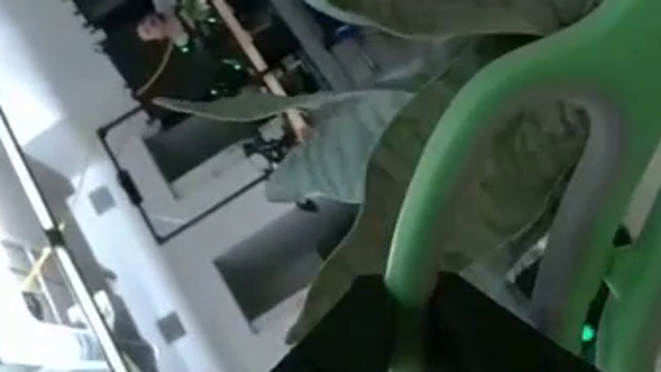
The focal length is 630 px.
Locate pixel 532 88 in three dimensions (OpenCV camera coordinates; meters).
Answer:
(0.034, -0.016, 0.104)

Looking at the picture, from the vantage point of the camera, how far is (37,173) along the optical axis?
423.9cm

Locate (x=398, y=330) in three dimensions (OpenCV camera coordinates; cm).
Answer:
(1.1, 2.3, 9.9)

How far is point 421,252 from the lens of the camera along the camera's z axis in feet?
0.330

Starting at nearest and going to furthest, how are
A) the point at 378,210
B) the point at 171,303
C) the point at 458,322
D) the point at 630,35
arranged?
the point at 458,322
the point at 630,35
the point at 378,210
the point at 171,303

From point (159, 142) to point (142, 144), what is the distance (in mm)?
123

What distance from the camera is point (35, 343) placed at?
3613mm

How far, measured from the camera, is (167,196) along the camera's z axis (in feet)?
13.813

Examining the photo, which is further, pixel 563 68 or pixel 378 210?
pixel 378 210

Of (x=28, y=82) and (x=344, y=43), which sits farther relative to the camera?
(x=28, y=82)

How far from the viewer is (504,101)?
0.103 meters

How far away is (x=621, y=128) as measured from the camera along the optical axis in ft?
0.365

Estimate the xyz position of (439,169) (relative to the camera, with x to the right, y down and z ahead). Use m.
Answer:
(0.018, -0.003, 0.102)

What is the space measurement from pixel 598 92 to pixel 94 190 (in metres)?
4.418

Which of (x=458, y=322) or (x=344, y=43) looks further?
(x=344, y=43)

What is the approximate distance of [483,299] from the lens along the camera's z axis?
0.092 m

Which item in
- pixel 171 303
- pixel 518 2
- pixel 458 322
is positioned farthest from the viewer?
pixel 171 303

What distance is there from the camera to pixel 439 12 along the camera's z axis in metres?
0.188

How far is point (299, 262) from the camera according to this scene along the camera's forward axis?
162.66 inches

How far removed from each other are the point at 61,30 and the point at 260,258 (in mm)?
2128

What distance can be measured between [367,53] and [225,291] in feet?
5.866
